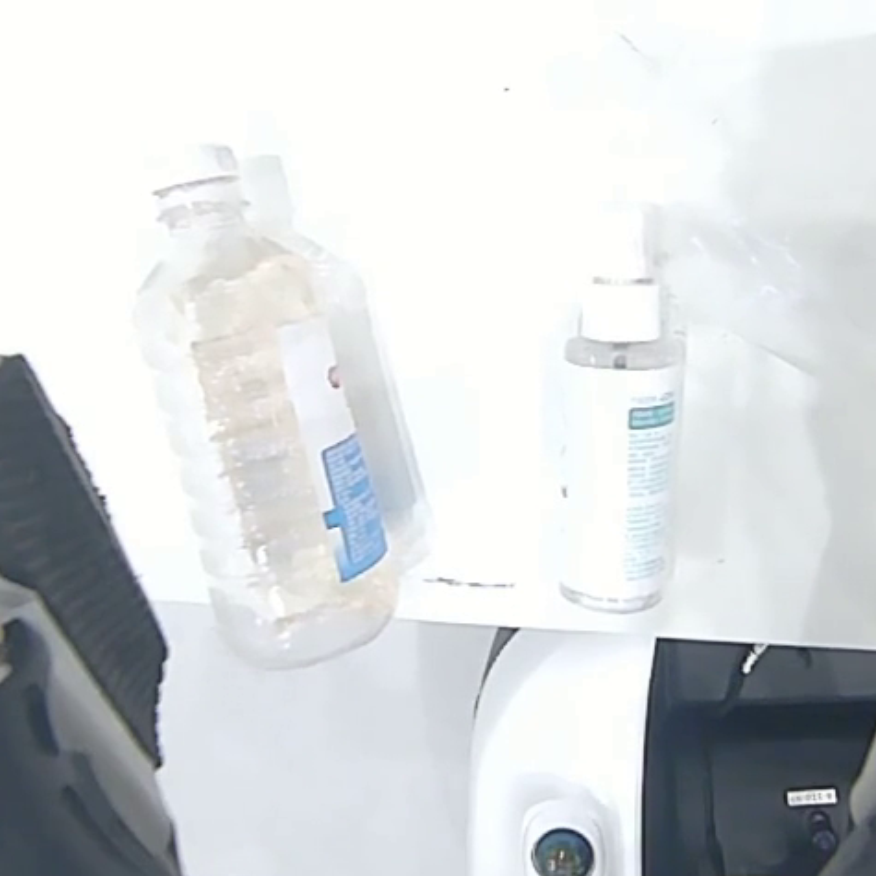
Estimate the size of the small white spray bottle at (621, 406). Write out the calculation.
Actual span ≈ 14.2 cm
Opposite edges: (610, 611), (632, 206)
Span in pixels = √((632 - 610)² + (611 - 206)²) = 406 px
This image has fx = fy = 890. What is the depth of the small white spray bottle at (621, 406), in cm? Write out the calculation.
Depth = focal length · actual span / span in pixels = 890 · 14.2 / 406 = 31.1 cm
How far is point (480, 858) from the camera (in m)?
0.711
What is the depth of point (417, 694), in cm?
106.2
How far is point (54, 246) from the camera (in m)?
0.353
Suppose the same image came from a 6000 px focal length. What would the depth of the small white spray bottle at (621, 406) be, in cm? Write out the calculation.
Depth = focal length · actual span / span in pixels = 6000 · 14.2 / 406 = 209.9 cm
